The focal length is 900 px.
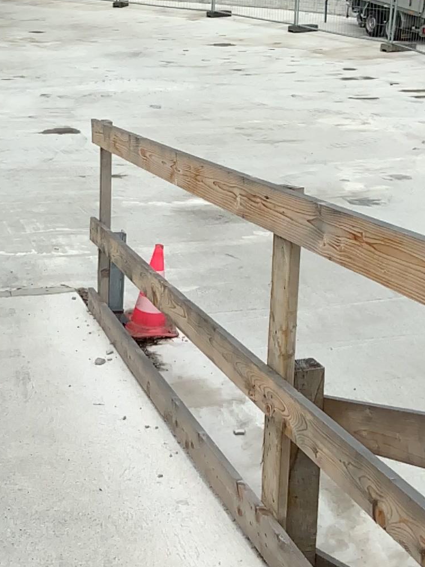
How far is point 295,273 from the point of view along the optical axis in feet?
7.72

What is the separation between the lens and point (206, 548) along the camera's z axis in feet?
8.84

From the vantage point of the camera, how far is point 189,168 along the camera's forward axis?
3.00 metres

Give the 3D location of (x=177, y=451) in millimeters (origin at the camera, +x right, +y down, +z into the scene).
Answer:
(-130, 600, 3281)

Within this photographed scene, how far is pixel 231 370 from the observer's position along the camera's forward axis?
2.63m

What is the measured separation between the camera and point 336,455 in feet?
6.89

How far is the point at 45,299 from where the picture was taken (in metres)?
4.96

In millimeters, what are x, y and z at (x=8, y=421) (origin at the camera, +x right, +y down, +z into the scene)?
(-795, 535, 3497)

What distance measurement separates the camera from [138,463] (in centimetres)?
320

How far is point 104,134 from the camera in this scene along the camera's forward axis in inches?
155

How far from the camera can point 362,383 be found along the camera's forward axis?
4.56 m
